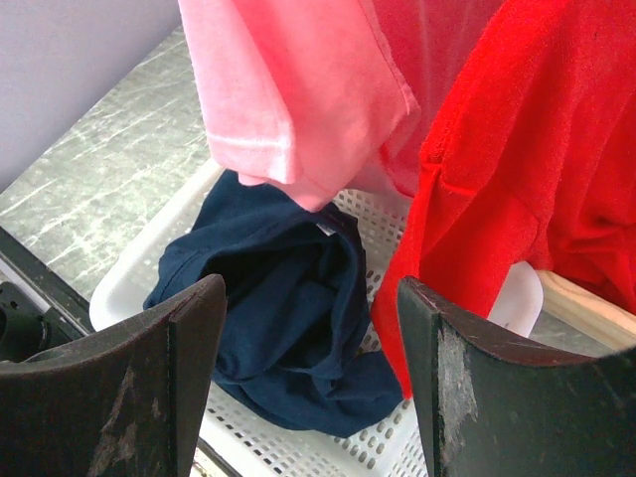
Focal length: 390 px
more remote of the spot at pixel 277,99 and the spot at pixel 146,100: The spot at pixel 146,100
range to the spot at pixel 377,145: 25.4 cm
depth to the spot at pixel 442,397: 9.1 cm
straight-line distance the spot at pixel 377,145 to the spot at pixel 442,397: 18.9 cm
